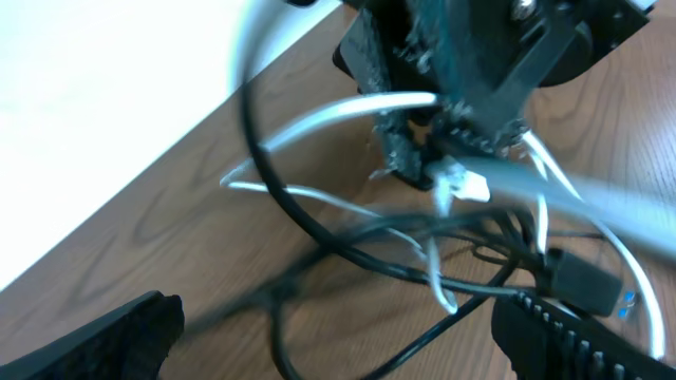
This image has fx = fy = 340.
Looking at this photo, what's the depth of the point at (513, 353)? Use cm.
8.8 cm
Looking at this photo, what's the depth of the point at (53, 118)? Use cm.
40.3 cm
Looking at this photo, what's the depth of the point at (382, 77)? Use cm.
11.8 cm
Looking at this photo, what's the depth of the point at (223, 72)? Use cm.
62.1 cm
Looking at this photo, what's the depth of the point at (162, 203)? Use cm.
46.9 cm
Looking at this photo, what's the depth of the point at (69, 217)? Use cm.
44.6 cm
